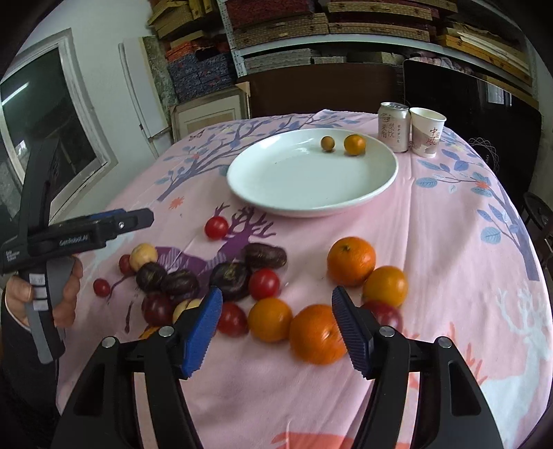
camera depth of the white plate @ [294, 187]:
30 centimetres.
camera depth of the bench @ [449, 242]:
18 centimetres.
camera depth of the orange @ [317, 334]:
13 centimetres.
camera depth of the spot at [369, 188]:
26 centimetres.
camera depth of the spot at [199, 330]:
8 centimetres.
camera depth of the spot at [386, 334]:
7 centimetres.
